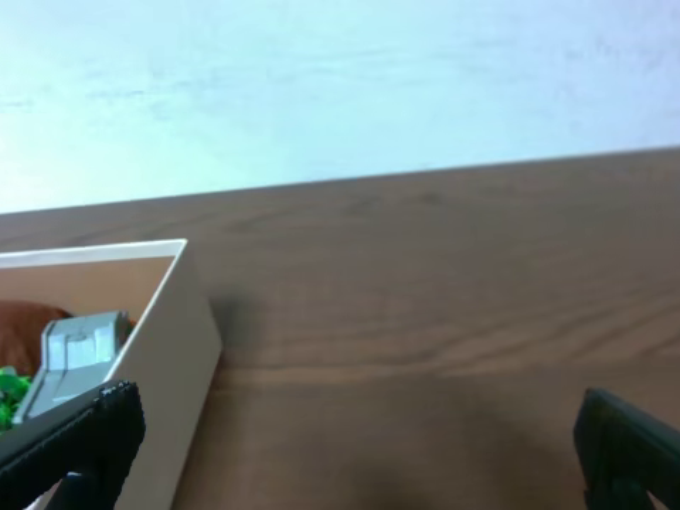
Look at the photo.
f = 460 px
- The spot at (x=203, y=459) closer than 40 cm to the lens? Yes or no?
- yes
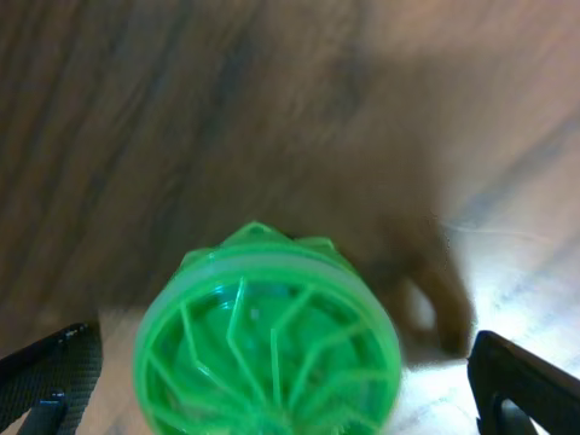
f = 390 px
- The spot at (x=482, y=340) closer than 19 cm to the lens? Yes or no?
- yes
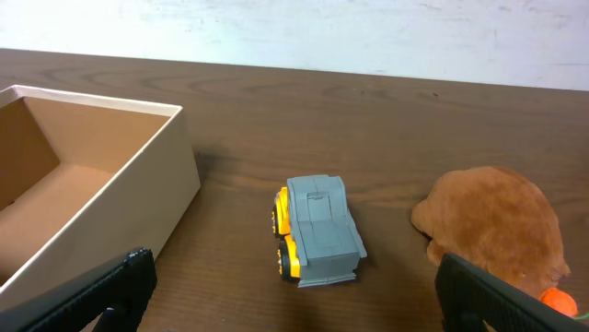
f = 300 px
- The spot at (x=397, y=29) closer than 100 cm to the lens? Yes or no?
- yes
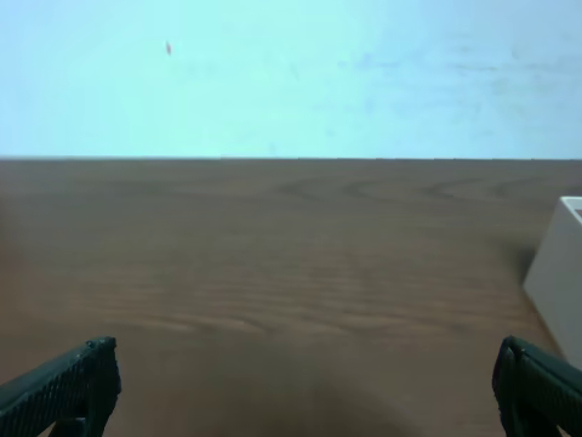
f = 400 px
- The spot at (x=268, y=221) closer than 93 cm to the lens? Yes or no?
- yes
